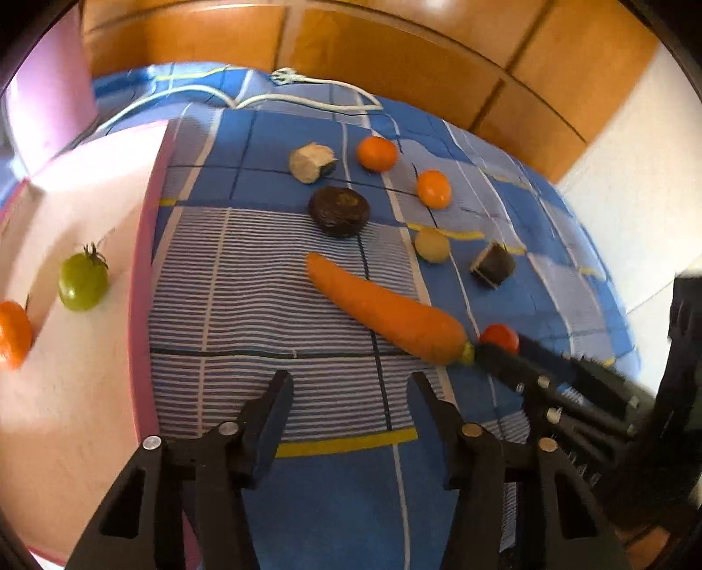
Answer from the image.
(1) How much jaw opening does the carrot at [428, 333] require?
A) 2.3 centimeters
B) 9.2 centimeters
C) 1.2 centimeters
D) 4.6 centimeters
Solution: A
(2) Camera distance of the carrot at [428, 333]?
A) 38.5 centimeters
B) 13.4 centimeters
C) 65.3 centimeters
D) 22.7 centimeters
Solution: B
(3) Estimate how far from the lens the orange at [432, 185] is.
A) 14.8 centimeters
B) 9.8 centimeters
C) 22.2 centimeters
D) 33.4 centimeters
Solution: C
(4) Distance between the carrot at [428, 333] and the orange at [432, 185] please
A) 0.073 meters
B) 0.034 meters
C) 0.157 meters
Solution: C
